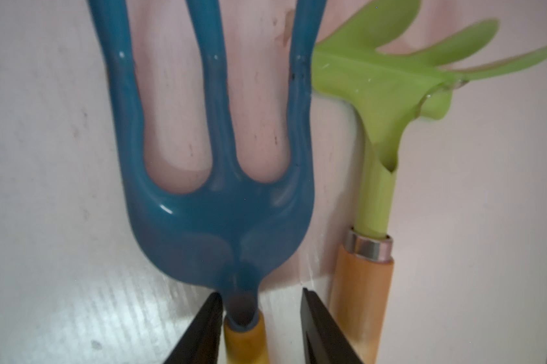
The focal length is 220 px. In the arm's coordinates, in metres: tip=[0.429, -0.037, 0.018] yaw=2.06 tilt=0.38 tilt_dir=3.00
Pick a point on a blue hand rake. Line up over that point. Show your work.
Blue hand rake: pixel (220, 217)
Spot straight below the gripper: (262, 292)
Error right in the picture ≈ -0.020 m
Error up in the picture ≈ 0.038 m
Picture right, in the arm's axes = (cos(yaw), sin(yaw)) = (cos(2.06), sin(2.06)) = (-0.470, 0.883)
Picture up, in the arm's axes = (-sin(yaw), cos(yaw)) = (-0.883, -0.470)
Move = error right × picture right + error up × picture up = -0.020 × (-0.470, 0.883) + 0.038 × (-0.883, -0.470) = (-0.024, -0.036) m
New position = tip + move = (0.429, -0.037) + (-0.024, -0.036) = (0.405, -0.073) m
Distance to move = √((-0.024)² + (-0.036)²) = 0.043 m
Lined up already (within 0.02 m)? 0.043 ≥ 0.02, so no
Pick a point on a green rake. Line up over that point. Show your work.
Green rake: pixel (381, 86)
Spot straight below the gripper: (262, 292)
Error right in the picture ≈ 0.046 m
Error up in the picture ≈ 0.087 m
Picture right, in the arm's axes = (cos(yaw), sin(yaw)) = (cos(2.06), sin(2.06)) = (-0.470, 0.883)
Picture up, in the arm's axes = (-sin(yaw), cos(yaw)) = (-0.883, -0.470)
Move = error right × picture right + error up × picture up = 0.046 × (-0.470, 0.883) + 0.087 × (-0.883, -0.470) = (-0.098, 0.000) m
New position = tip + move = (0.429, -0.037) + (-0.098, 0.000) = (0.331, -0.037) m
Distance to move = √((-0.098)² + 0.000²) = 0.098 m
Lined up already (within 0.02 m)? 0.098 ≥ 0.02, so no
